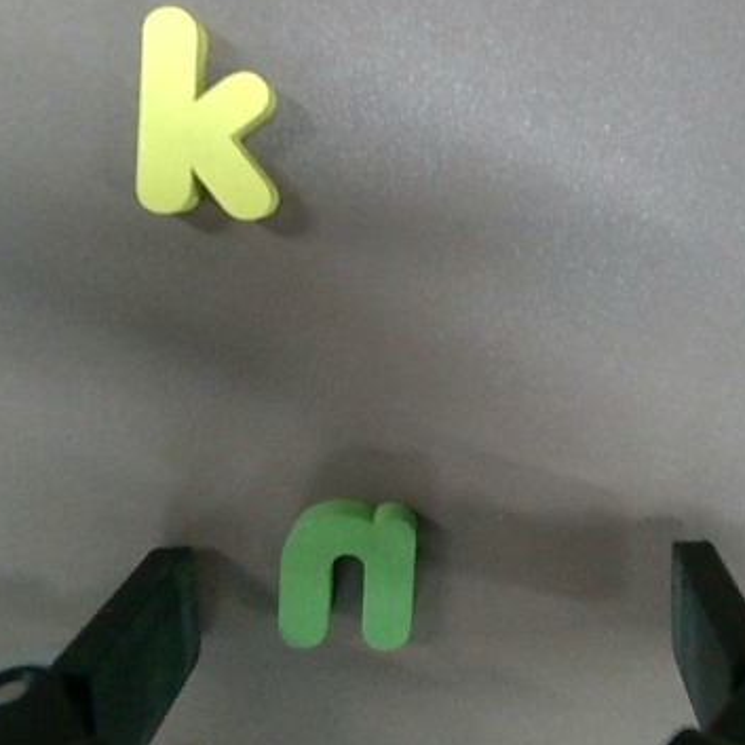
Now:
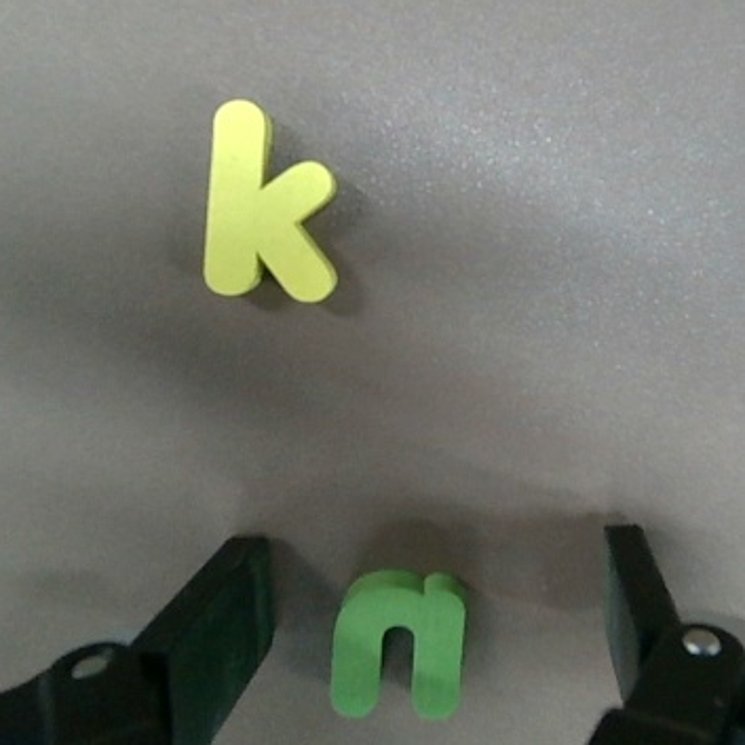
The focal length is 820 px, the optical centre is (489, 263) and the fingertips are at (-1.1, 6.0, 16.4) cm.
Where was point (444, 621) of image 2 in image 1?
[394, 550]
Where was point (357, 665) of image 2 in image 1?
[306, 594]
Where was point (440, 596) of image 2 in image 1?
[390, 525]
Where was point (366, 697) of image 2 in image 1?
[315, 627]
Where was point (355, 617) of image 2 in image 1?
[303, 545]
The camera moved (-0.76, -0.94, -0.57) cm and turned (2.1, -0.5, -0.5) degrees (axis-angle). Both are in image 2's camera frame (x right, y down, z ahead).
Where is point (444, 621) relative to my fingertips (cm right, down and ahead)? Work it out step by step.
In image 1: (394, 550)
Lens distortion: small
Corrected for the turn = (394, 550) rotated by (-2.1, 0.5, 0.5) degrees = (397, 583)
Parallax in x = 397 - 444 = -47 px
Pixels from centre = 397 - 489 = -92 px
Depth = (focal length * move right - pixels from centre * move ahead) / parallax = (820 * (-0.76) - (-92) * (-0.57)) / (-47) = (-623.2 - 52.44) / (-47) = -675.64 / (-47) = 14.4 cm
Right of the camera = (x - centre x) * depth / focal length = (444 - 489) * 14.4 / 820 = -0.8 cm
Down from the camera = (y - centre y) * depth / focal length = (621 - 263) * 14.4 / 820 = 6.3 cm
Offset = (right, down, depth) - fingertips = (-0.8, 6.3, 14.4) - (-1.1, 6.0, 16.4) = (0.3, 0.3, -2.0) cm
Between the fingers? yes
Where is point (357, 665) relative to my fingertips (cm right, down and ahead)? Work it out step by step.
In image 1: (306, 594)
Lens distortion: small
Corrected for the turn = (306, 594) rotated by (-2.1, 0.5, 0.5) degrees = (308, 627)
Parallax in x = 308 - 357 = -49 px
Pixels from centre = 308 - 489 = -181 px
Depth = (focal length * move right - pixels from centre * move ahead) / parallax = (820 * (-0.76) - (-181) * (-0.57)) / (-49) = (-623.2 - 103.17) / (-49) = -726.37 / (-49) = 14.8 cm
Right of the camera = (x - centre x) * depth / focal length = (357 - 489) * 14.8 / 820 = -2.4 cm
Down from the camera = (y - centre y) * depth / focal length = (665 - 263) * 14.8 / 820 = 7.3 cm
Offset = (right, down, depth) - fingertips = (-2.4, 7.3, 14.8) - (-1.1, 6.0, 16.4) = (-1.3, 1.3, -1.6) cm
Between the fingers? maybe
